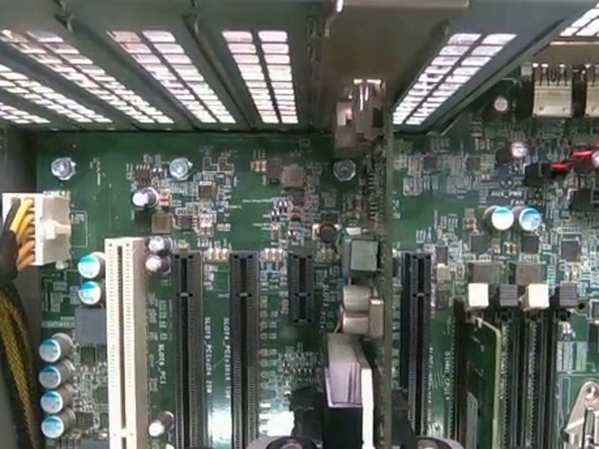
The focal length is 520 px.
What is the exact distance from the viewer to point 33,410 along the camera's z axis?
0.593ft

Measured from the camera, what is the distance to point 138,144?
0.19m

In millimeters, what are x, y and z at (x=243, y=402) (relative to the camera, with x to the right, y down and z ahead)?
(-20, 65, 185)

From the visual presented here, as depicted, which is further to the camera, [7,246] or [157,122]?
[157,122]

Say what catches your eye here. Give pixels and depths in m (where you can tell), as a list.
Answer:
- green motherboard (286, 213): 0.186 m
- card (350, 323)

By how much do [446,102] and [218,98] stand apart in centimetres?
6.3

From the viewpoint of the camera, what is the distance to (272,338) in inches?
7.32

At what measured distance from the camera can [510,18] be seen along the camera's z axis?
8.4 centimetres

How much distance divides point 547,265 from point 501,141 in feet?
0.16

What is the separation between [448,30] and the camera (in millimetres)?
88

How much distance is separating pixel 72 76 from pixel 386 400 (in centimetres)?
10.5

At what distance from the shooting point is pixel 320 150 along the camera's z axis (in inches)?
7.33

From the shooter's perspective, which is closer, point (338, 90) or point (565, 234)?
point (338, 90)

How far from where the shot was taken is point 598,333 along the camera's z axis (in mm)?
179

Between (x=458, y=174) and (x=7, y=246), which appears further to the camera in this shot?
(x=458, y=174)

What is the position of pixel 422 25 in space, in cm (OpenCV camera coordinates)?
(2.1, -3.4, 8.9)

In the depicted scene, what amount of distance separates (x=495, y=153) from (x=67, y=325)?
0.547 ft

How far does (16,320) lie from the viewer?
171mm
